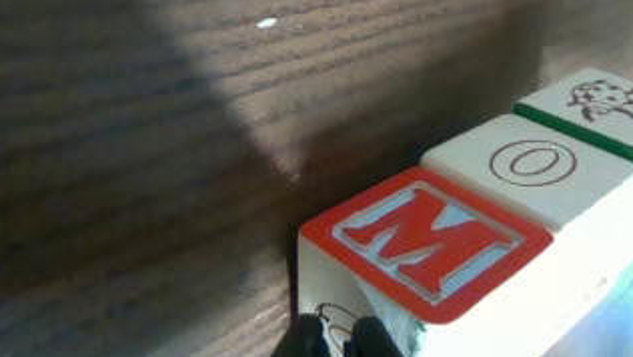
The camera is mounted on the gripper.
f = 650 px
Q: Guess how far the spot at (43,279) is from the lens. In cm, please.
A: roughly 7.7 cm
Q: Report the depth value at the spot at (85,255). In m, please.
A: roughly 0.080 m
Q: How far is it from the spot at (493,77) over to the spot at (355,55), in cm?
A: roughly 5.3 cm
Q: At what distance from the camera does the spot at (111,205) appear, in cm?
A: roughly 8.0 cm
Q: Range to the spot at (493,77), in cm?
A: roughly 14.6 cm
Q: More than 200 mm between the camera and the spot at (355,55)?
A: no
